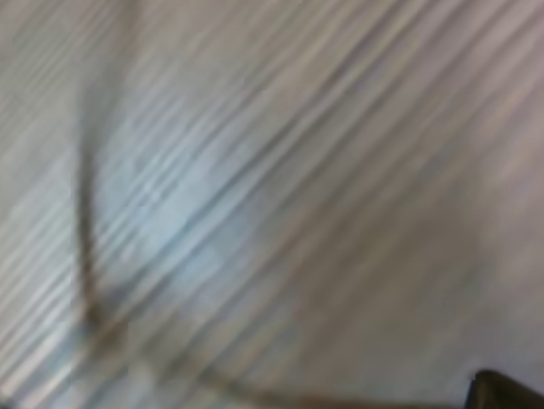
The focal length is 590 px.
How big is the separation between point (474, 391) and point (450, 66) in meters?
0.113

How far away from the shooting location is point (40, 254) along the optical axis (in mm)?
181

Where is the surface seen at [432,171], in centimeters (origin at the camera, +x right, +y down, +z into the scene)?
(4.7, -1.0, 18.4)

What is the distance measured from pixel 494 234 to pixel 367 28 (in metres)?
0.072

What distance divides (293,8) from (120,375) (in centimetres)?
12.7

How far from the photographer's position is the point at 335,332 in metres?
0.182

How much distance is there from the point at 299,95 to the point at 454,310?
79mm

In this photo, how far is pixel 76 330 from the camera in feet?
0.591

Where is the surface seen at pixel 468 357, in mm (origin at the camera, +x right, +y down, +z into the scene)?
(56, 44, 183)

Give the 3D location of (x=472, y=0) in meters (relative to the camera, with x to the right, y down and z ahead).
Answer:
(0.060, -0.062, 0.186)

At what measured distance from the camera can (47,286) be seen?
18.0cm

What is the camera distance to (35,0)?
0.183 meters

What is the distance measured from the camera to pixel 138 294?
181 mm

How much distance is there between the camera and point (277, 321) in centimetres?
18.2

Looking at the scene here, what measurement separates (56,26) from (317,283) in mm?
117

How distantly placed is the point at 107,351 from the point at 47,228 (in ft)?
0.142

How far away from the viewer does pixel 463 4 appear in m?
0.186

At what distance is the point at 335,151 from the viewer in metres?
0.184
